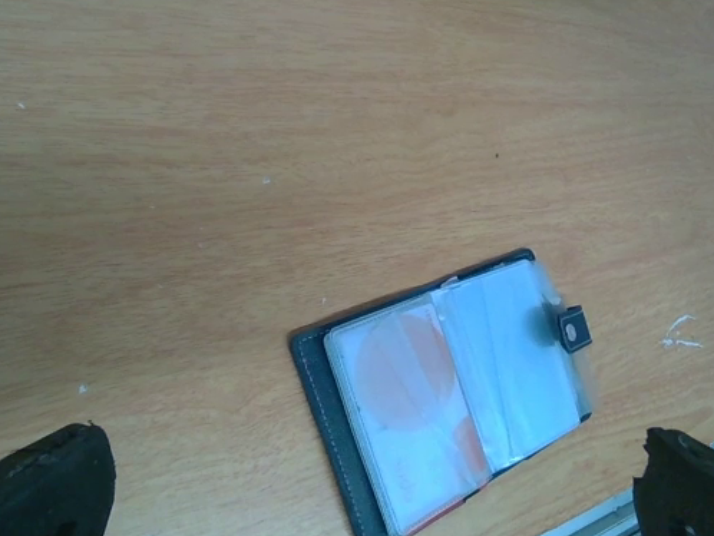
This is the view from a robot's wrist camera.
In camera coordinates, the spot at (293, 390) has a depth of 24 cm.
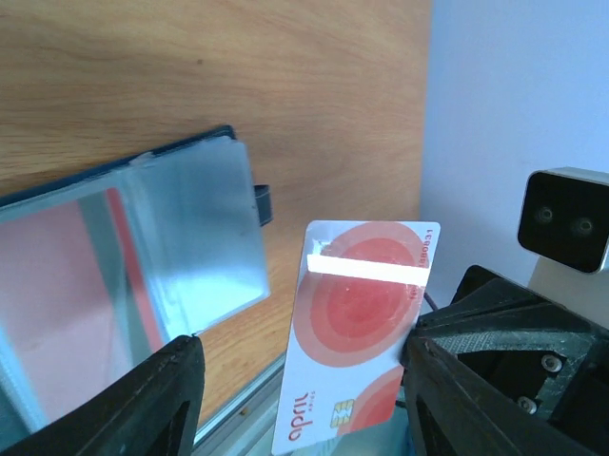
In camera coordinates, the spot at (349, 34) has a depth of 34 cm.
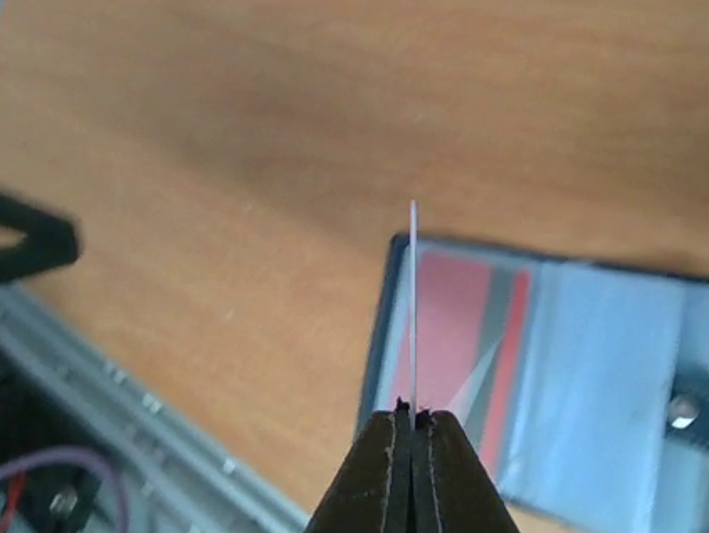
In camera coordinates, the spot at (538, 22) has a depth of 29 cm.
